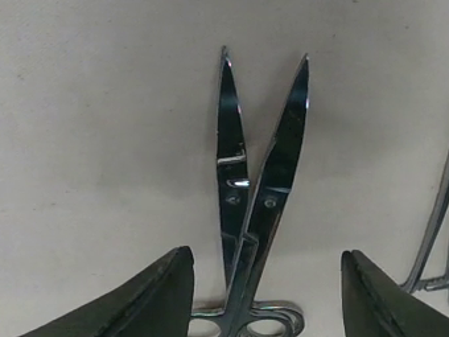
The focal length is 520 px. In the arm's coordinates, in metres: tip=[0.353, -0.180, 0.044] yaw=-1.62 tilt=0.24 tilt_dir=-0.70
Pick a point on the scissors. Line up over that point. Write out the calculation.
Scissors: pixel (250, 218)
Spot straight below the gripper: (260, 203)
Gap right in the image ≈ -0.004 m
Gap up in the image ≈ -0.007 m
Image right, in the arm's axes = (cos(yaw), sin(yaw)) = (cos(-1.62), sin(-1.62)) = (-0.049, -0.999)
Image up, in the arm's axes = (-sin(yaw), cos(yaw)) = (0.999, -0.049)
Move = gap right · image right + gap up · image up = -0.004 · (-0.049, -0.999) + (-0.007) · (0.999, -0.049) = (-0.007, 0.004) m
New position = tip + move = (0.353, -0.180) + (-0.007, 0.004) = (0.346, -0.176) m
Distance to move = √((-0.007)² + 0.004²) = 0.008 m
Lined up already (within 0.02 m)? 0.008 < 0.02, so yes
